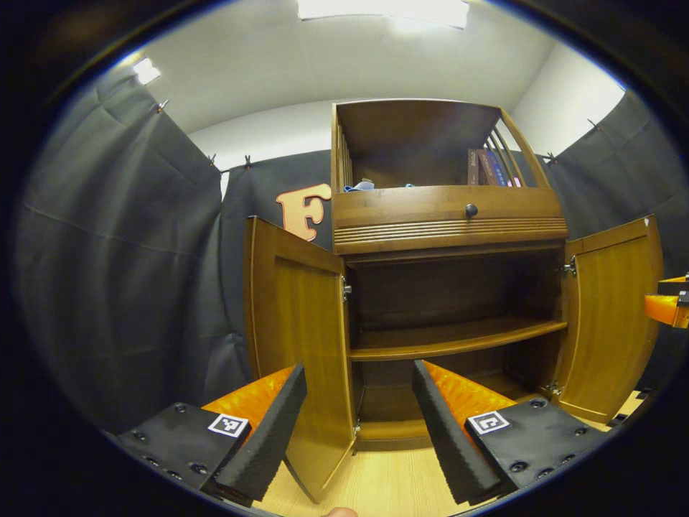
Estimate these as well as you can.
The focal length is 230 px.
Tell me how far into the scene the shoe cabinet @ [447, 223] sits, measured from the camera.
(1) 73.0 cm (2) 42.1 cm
2
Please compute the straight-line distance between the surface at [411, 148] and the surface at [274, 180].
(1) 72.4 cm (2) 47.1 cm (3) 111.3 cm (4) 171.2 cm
1
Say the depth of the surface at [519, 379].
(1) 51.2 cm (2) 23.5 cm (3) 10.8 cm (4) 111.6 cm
1
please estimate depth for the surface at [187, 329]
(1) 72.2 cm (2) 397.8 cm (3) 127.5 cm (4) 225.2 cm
1
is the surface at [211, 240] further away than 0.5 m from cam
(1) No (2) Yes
2
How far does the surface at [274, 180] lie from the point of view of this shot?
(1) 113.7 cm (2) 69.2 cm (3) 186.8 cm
1
